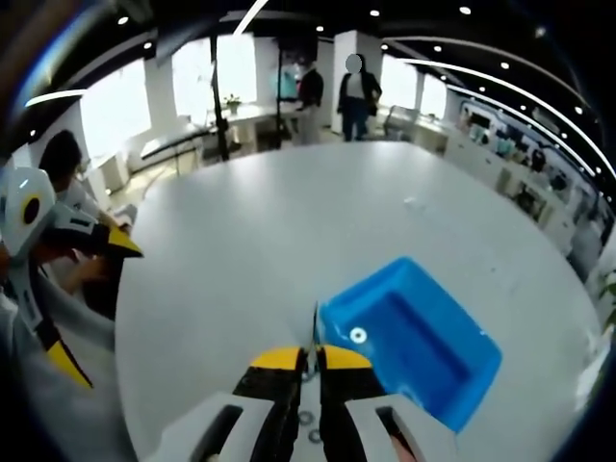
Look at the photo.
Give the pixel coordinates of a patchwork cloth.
I can't find the patchwork cloth in this picture.
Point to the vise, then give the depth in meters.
I can't find the vise in this picture.
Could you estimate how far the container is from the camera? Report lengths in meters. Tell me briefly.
The camera is 0.183 meters from the container.
